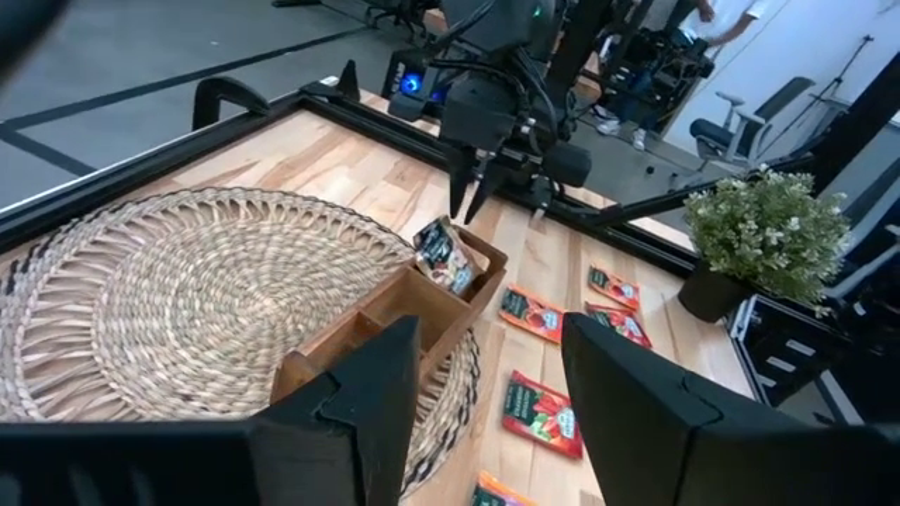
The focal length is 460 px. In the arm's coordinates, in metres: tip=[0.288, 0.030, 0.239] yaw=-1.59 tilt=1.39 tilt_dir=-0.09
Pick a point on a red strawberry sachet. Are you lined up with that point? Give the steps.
Red strawberry sachet: pixel (539, 415)
Going straight down, the gripper lands: below the picture
Gap right in the picture ≈ 0.153 m
Gap up in the picture ≈ 0.192 m
Picture right, in the arm's axes = (cos(yaw), sin(yaw)) = (cos(-1.59), sin(-1.59)) = (-0.019, -1.000)
Picture up, in the arm's axes = (-sin(yaw), cos(yaw)) = (1.000, -0.019)
Move = gap right * picture right + gap up * picture up = 0.153 * (-0.019, -1.000) + 0.192 * (1.000, -0.019) = (0.189, -0.157) m
Target = tip + move = (0.288, 0.030) + (0.189, -0.157) = (0.477, -0.127) m
Distance to move = sqrt(0.189^2 + (-0.157)^2) = 0.246 m
Lined up (within 0.02 m)? 0.246 >= 0.02, so no
